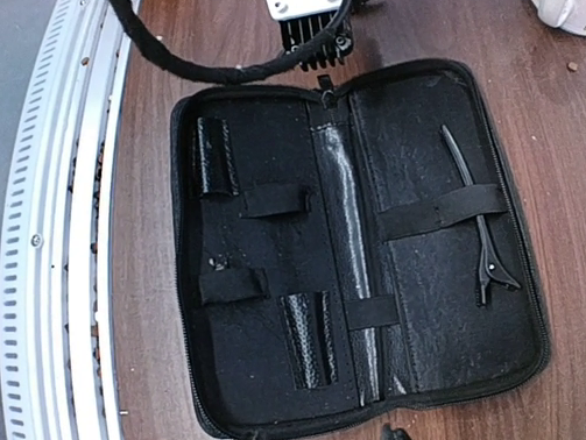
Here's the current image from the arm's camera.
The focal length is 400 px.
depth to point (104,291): 26 cm
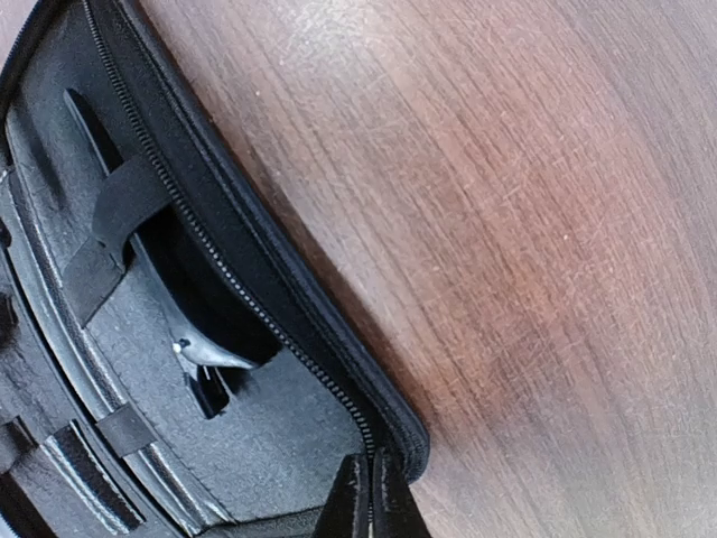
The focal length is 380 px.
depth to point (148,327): 11 cm
